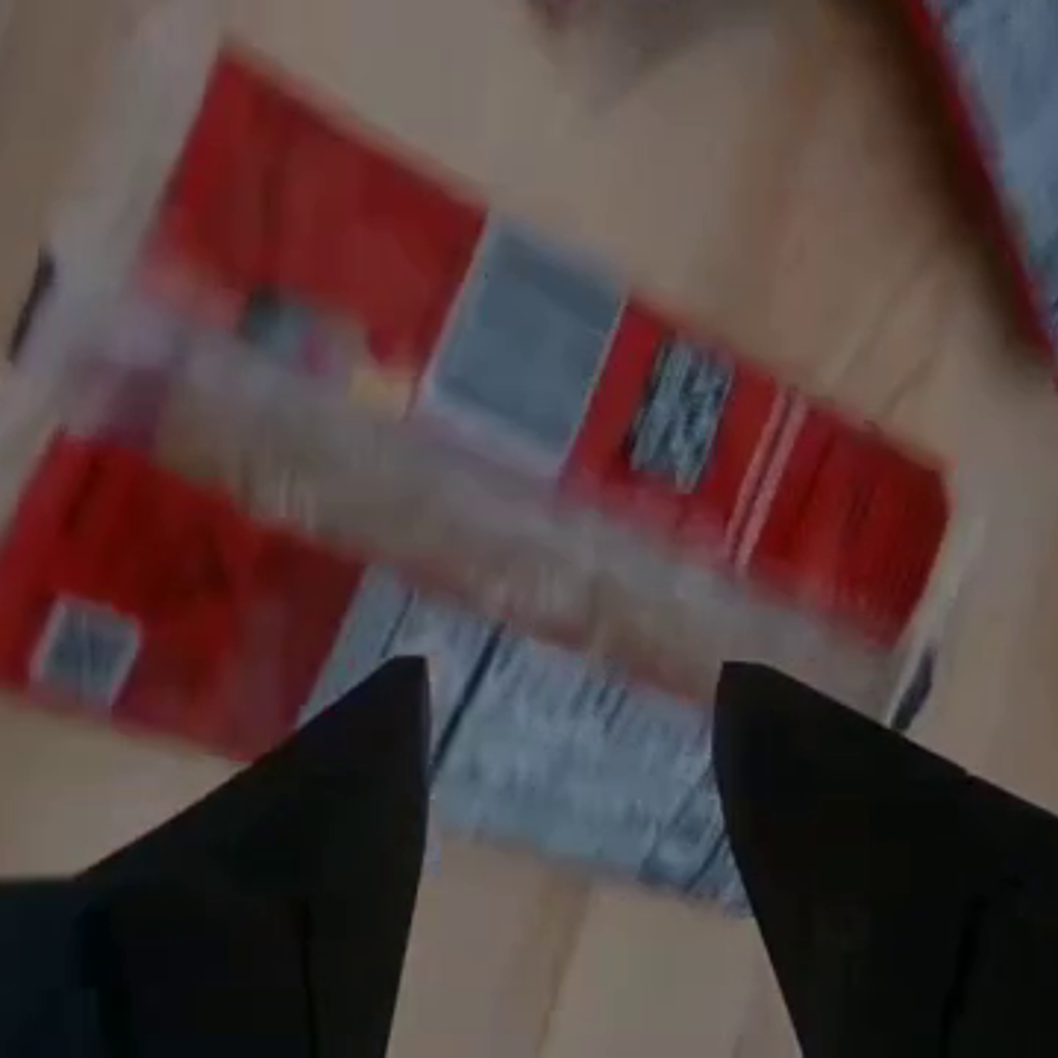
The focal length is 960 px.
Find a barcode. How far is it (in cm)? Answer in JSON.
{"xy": [80, 662], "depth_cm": 14.7}
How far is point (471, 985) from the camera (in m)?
0.179
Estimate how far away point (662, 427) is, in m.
0.177
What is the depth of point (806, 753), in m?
0.081
